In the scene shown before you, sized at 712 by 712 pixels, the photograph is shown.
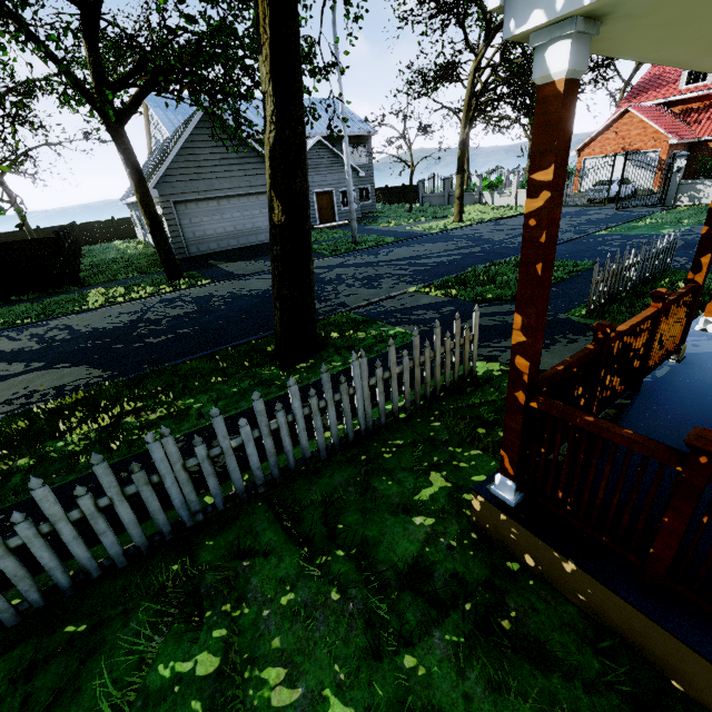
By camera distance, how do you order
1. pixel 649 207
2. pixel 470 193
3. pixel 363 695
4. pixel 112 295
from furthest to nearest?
pixel 470 193, pixel 649 207, pixel 112 295, pixel 363 695

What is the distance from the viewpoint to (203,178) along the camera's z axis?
16328 mm

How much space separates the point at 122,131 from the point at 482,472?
1553 cm

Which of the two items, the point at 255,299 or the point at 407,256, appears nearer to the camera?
the point at 255,299

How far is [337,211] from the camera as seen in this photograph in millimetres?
26078

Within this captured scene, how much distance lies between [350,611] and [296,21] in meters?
6.70

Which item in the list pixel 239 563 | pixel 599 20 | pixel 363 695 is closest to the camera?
pixel 599 20

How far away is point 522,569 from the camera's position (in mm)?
2598

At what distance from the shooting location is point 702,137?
84.0 feet

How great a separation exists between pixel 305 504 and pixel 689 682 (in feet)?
8.93

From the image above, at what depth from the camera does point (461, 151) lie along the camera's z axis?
20.3m

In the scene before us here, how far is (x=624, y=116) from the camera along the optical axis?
2592 centimetres

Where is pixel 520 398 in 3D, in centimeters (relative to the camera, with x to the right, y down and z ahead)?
(107, 28, 232)

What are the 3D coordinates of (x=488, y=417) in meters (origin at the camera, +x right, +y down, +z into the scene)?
(1.61, 0.75, 4.31)

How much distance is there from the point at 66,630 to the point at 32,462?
2881mm

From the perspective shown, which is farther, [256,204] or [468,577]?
[256,204]

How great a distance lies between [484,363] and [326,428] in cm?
277

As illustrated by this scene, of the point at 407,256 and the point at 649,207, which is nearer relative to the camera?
the point at 407,256

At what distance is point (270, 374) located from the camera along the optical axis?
611 cm

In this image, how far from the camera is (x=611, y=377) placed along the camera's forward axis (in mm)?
3279

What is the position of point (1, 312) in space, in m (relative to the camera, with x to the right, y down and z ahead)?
(-12.20, -1.51, 12.26)

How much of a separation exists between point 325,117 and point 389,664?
33284mm

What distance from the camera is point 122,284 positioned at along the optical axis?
14594mm
